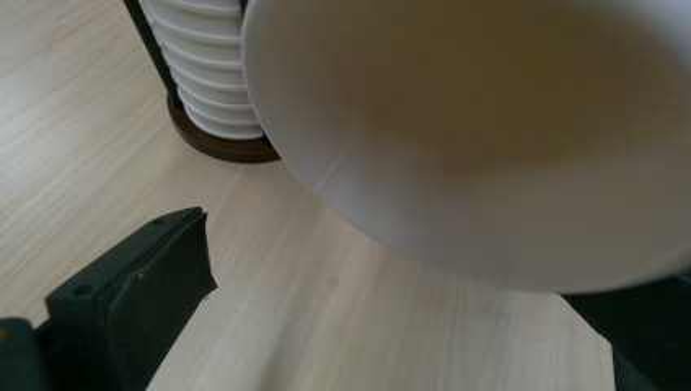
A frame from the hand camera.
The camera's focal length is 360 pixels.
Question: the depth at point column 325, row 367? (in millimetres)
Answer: 164 millimetres

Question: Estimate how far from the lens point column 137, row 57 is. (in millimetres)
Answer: 259 millimetres

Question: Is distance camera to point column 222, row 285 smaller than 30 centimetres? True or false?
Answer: true

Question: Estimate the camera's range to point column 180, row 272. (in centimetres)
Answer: 7.8 centimetres

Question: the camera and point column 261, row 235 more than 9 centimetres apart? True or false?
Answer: true

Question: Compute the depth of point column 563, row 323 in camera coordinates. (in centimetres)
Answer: 19.2 centimetres

